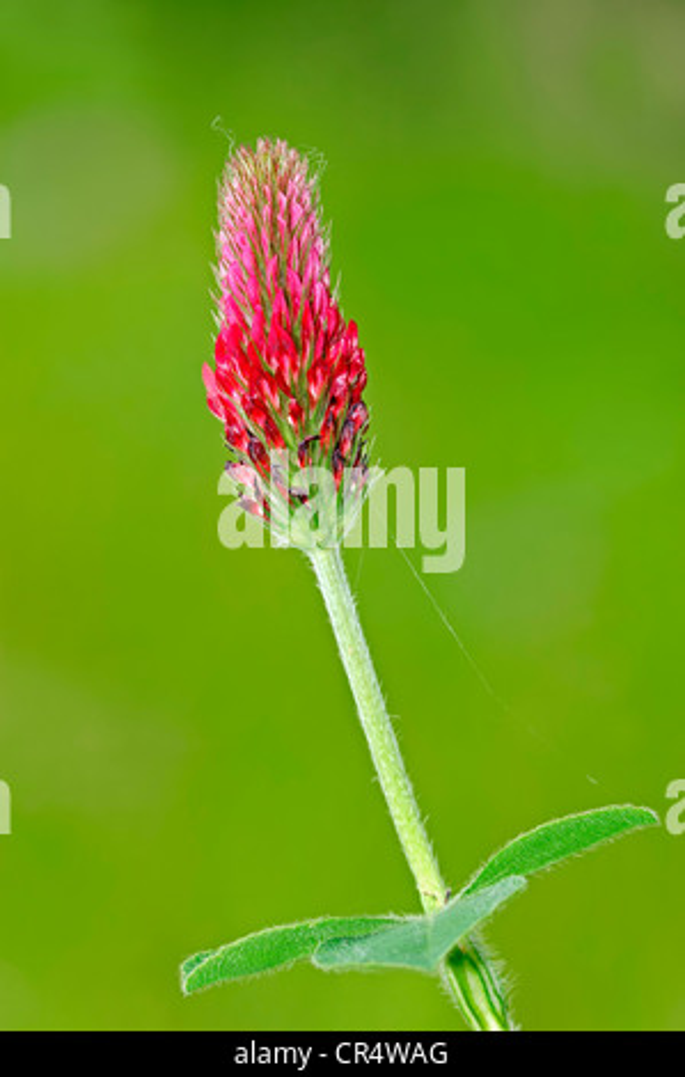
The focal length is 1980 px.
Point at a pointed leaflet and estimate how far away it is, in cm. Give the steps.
Pixel: (418, 933)
Edges: (321, 968), (525, 883)
Size in pixels = √((525 - 321)² + (968 - 883)²) = 221 px
Physical size ≈ 1.9 cm
Depth = focal length · physical size / size in pixels = 1980 · 1.9 / 221 = 17.0 cm
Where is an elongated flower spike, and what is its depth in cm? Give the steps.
Pixel: (282, 342)
Edges: (260, 140), (296, 544)
Size in pixels = √((296 - 260)² + (544 - 140)²) = 406 px
Physical size ≈ 4.0 cm
Depth = focal length · physical size / size in pixels = 1980 · 4.0 / 406 = 19.5 cm
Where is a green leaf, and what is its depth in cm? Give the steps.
Pixel: (271, 949)
Edges: (182, 977), (395, 917)
Size in pixels = √((395 - 182)² + (977 - 917)²) = 221 px
Physical size ≈ 2.1 cm
Depth = focal length · physical size / size in pixels = 1980 · 2.1 / 221 = 18.8 cm
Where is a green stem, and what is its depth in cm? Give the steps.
Pixel: (402, 800)
Edges: (319, 553), (489, 1030)
Size in pixels = √((489 - 319)² + (1030 - 553)²) = 506 px
Physical size ≈ 4.6 cm
Depth = focal length · physical size / size in pixels = 1980 · 4.6 / 506 = 18.0 cm
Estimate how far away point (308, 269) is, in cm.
19.6
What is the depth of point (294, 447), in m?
0.19
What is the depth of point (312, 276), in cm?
19.6
